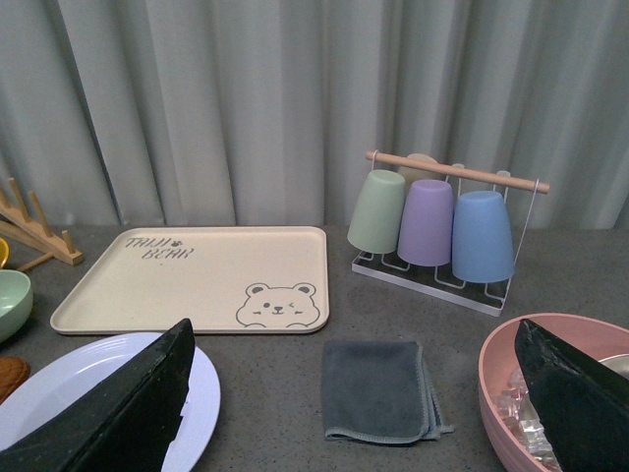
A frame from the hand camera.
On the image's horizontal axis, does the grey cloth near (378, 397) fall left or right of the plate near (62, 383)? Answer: Right
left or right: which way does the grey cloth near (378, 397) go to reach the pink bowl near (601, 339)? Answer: Right
